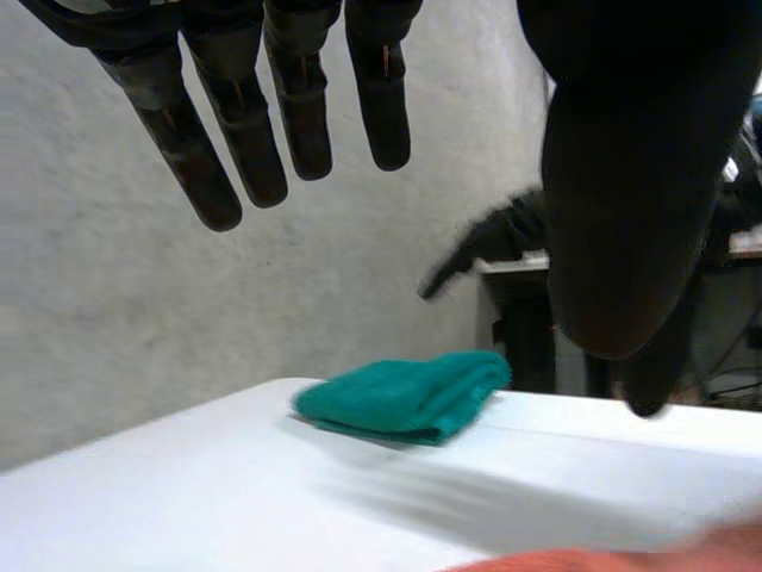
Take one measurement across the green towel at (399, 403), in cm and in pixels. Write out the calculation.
Physical size ≈ 22.1 cm
Endpoints: (302, 415), (490, 393)
Size in the image = √((490 - 302)² + (415 - 393)²) = 189 px
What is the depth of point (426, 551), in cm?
29.4
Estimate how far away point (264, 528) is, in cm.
33.7
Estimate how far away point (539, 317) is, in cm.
176.6
